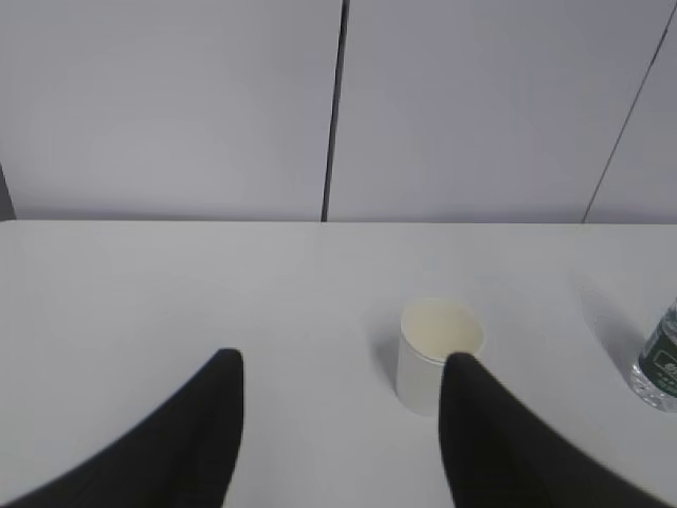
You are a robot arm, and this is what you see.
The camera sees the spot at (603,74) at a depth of 63.9 centimeters.
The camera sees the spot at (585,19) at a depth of 59.4 centimeters.
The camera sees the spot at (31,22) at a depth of 52.6 centimeters.
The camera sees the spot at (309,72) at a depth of 58.6 centimeters.
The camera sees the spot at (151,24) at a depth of 54.0 centimeters.
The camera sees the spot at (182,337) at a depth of 51.2 centimeters.
